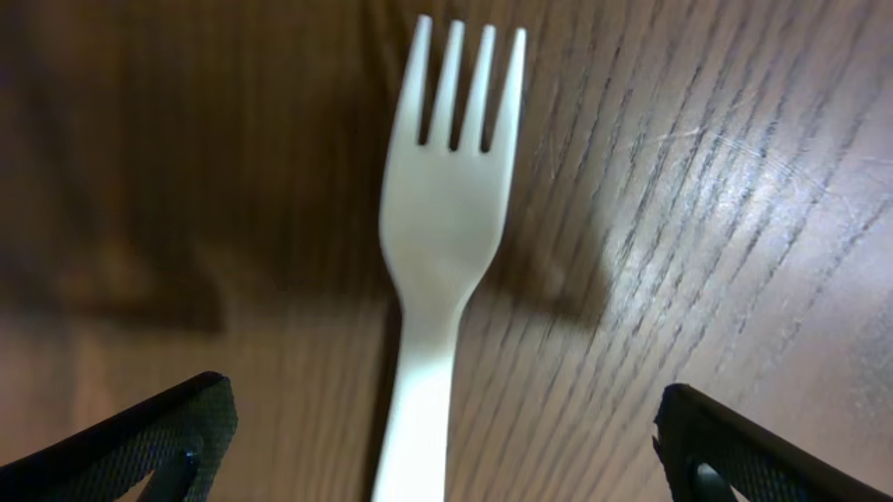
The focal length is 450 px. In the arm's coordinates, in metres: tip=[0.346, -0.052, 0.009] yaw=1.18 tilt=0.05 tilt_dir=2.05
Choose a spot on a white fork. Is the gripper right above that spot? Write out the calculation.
White fork: pixel (444, 190)
Spot straight below the gripper: (439, 353)
Error right in the picture ≈ 0.001 m
Error up in the picture ≈ 0.043 m
Picture right, in the arm's axes = (cos(yaw), sin(yaw)) = (cos(1.18), sin(1.18)) = (0.381, 0.925)
Picture up, in the arm's axes = (-sin(yaw), cos(yaw)) = (-0.925, 0.381)
Move = error right * picture right + error up * picture up = 0.001 * (0.381, 0.925) + 0.043 * (-0.925, 0.381) = (-0.039, 0.017) m
Goal = tip + move = (0.346, -0.052) + (-0.039, 0.017) = (0.307, -0.035) m
Length of the move = sqrt((-0.039)^2 + 0.017^2) = 0.043 m
Lined up (within 0.02 m)? 0.043 >= 0.02, so no
